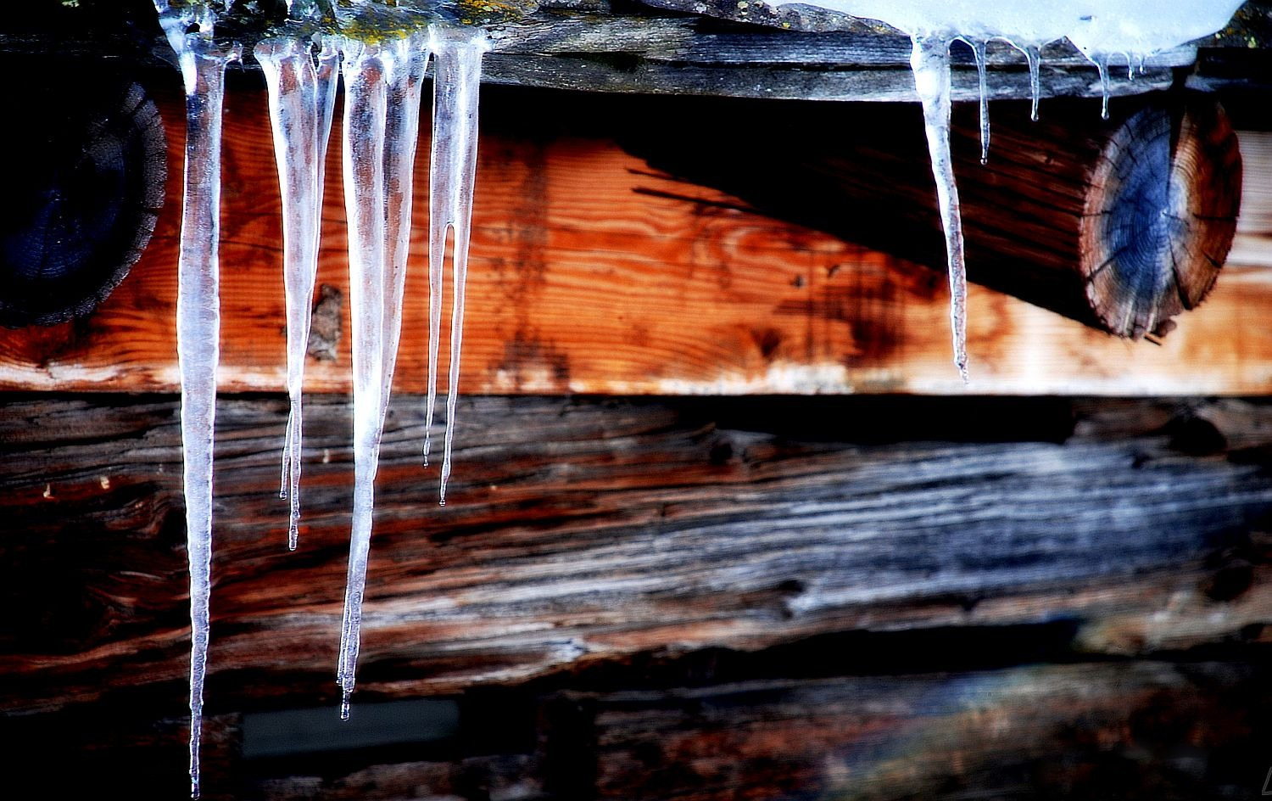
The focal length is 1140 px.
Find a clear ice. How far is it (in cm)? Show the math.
Location: (300, 209)
Opposite edges: (292, 549), (300, 41)
Span in pixels = sqrt((300 - 292)^2 + (549 - 41)^2) = 508 px
Real span: about 29.1 cm
Depth = focal length * real span / span in pixels = 1140 * 29.1 / 508 = 65.3 cm
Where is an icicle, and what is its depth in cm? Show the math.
Location: (378, 269)
Opposite edges: (343, 717), (388, 45)
Span in pixels = sqrt((388 - 343)^2 + (717 - 45)^2) = 674 px
Real span: about 40.1 cm
Depth = focal length * real span / span in pixels = 1140 * 40.1 / 674 = 67.8 cm
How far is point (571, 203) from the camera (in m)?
0.89
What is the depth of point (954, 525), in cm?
102.4
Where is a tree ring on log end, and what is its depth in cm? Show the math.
Location: (1160, 215)
Opposite edges: (1122, 335), (1196, 96)
Span in pixels = sqrt((1196 - 1122)^2 + (335 - 96)^2) = 250 px
Real span: about 17.3 cm
Depth = focal length * real span / span in pixels = 1140 * 17.3 / 250 = 78.9 cm
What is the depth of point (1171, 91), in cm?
76.9
